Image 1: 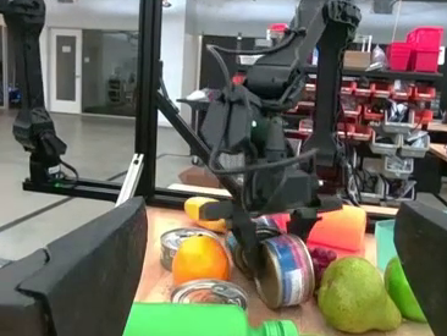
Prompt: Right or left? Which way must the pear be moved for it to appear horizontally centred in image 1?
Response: Left.

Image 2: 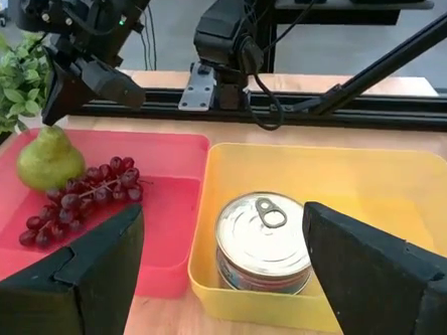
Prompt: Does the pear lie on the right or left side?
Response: Left.

